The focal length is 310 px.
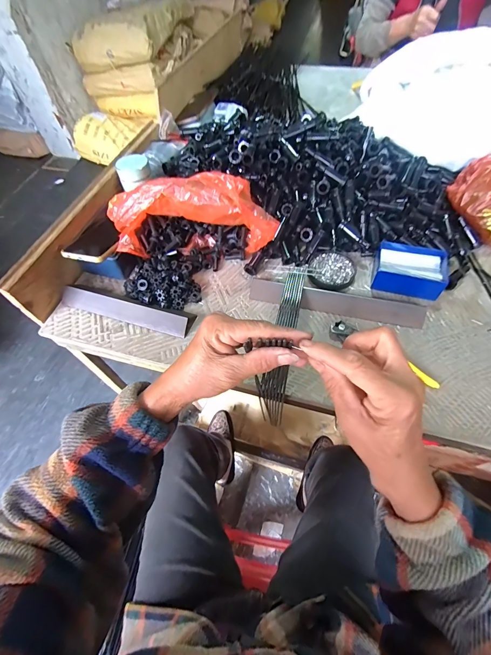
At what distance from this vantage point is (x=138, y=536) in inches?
21.66

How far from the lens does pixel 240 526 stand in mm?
1023

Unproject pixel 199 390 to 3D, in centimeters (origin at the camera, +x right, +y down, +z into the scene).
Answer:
(-3.9, 5.4, 26.2)

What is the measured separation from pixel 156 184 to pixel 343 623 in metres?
0.661

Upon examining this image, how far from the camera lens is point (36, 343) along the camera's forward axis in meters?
1.526

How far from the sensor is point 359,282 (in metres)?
0.557

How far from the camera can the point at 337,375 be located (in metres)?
0.238

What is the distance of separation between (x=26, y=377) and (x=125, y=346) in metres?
1.271

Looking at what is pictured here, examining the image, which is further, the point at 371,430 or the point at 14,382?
the point at 14,382

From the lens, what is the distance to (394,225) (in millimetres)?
584

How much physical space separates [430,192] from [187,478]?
734mm

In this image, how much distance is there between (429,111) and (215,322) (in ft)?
2.628

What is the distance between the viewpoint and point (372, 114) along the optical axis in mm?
787

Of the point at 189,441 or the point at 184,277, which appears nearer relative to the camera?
the point at 184,277

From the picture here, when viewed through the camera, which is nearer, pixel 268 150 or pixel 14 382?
pixel 268 150

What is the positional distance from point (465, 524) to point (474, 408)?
24.1cm

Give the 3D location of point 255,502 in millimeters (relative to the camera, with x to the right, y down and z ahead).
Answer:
(35, 608, 1069)

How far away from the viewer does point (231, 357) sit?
0.816 feet

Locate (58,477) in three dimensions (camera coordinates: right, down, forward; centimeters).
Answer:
(-16.3, 13.1, 26.9)

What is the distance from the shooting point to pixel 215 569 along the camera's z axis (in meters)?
0.500

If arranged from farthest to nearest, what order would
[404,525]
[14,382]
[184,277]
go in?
1. [14,382]
2. [184,277]
3. [404,525]

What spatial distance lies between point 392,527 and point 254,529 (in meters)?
0.921

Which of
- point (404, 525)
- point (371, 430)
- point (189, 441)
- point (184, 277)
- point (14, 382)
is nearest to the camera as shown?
point (371, 430)
